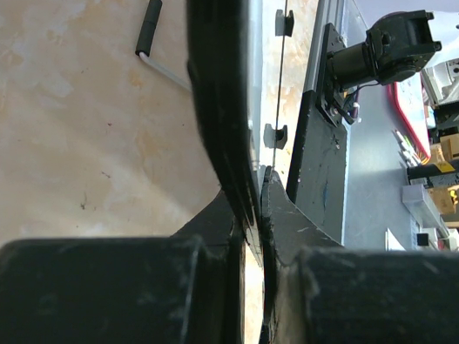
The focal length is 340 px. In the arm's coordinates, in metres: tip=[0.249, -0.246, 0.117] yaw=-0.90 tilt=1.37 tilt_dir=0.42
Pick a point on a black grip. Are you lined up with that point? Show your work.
Black grip: at (154, 6)
Going straight down, the gripper lands at: (121, 206)
Error right in the image ≈ -0.001 m
Error up in the image ≈ 0.155 m
Image right, in the arm's axes = (cos(yaw), sin(yaw)) = (cos(-0.90), sin(-0.90)) = (0.622, -0.783)
Image up, in the arm's axes = (-sin(yaw), cos(yaw)) = (0.783, 0.622)
Move = error right × image right + error up × image up = -0.001 × (0.622, -0.783) + 0.155 × (0.783, 0.622) = (0.121, 0.097) m
New position = tip + move = (0.249, -0.246) + (0.121, 0.097) = (0.370, -0.149) m
Length of the move = √(0.121² + 0.097²) = 0.155 m
Lined up (within 0.02 m)? 0.155 ≥ 0.02, so no
